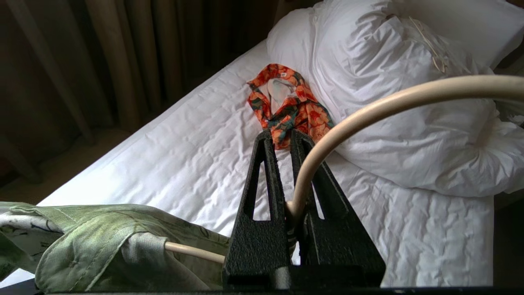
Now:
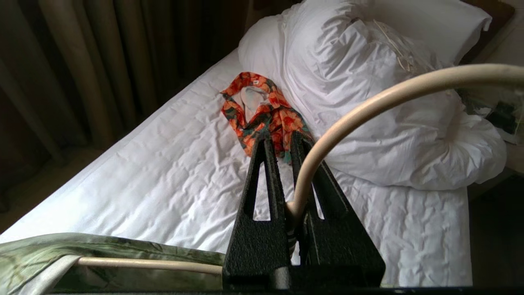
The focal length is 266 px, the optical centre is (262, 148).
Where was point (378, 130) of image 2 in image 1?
[406, 130]
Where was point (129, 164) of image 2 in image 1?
[157, 146]
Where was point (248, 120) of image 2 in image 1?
[273, 112]
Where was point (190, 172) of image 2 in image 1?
[214, 159]
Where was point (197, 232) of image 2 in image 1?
[219, 217]
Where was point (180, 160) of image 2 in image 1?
[205, 147]
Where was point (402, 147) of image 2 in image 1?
[430, 150]
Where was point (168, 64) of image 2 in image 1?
[195, 52]
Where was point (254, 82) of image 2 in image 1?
[282, 74]
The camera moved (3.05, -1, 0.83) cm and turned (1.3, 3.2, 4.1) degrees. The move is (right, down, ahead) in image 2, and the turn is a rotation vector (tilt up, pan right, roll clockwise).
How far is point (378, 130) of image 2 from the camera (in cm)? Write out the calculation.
In image 1: (406, 130)
Lens distortion: small
Without the rotation = (406, 130) rotated by (-1.3, -3.2, -4.1) degrees = (386, 127)
Parallax in x = 386 - 378 = 8 px, too small to triangulate
Depth ≈ 84.0 cm
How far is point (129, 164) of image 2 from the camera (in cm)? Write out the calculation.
In image 1: (157, 146)
Lens distortion: small
Without the rotation = (157, 146) rotated by (-1.3, -3.2, -4.1) degrees = (140, 160)
Parallax in x = 140 - 129 = 11 px
Pixels from centre = 140 - 262 = -122 px
Depth = (focal length × move right - pixels from centre × move ahead) / parallax = (266 × 3.05 - (-122) × 0.83) / 11 = (811.3 - (-101.26)) / 11 = 912.56 / 11 = 83.0 cm
